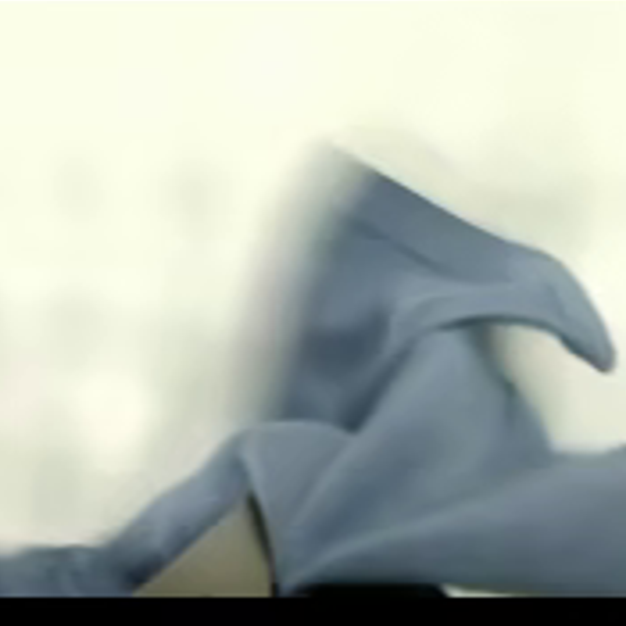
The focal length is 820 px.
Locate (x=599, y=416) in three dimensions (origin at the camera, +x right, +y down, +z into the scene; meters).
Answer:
(0.102, 0.037, 0.296)

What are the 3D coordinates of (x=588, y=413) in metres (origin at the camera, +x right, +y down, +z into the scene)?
(0.099, 0.036, 0.298)

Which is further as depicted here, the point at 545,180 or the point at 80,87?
the point at 80,87

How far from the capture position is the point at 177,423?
374 mm

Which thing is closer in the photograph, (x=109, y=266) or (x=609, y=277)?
(x=609, y=277)

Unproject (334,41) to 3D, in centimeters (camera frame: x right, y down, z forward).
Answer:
(0.8, -10.6, 32.5)

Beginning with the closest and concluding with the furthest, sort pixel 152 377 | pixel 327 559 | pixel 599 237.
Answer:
1. pixel 327 559
2. pixel 599 237
3. pixel 152 377

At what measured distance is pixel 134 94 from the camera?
38.3 centimetres

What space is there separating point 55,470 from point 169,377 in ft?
0.301

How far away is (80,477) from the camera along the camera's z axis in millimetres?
410

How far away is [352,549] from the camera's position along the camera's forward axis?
14.8cm

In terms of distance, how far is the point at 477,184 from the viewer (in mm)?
301

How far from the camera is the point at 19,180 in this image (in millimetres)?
429

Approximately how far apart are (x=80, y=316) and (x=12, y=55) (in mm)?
141

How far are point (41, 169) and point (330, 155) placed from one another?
6.63 inches

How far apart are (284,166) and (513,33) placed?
10.5 cm

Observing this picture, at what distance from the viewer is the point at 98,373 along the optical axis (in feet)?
1.332

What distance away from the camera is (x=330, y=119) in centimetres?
33.0

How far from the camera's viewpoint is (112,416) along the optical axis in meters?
0.402

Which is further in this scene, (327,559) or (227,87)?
(227,87)

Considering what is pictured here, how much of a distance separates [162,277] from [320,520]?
9.39 inches

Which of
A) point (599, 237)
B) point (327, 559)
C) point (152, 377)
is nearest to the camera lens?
point (327, 559)

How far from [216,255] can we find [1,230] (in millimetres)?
145
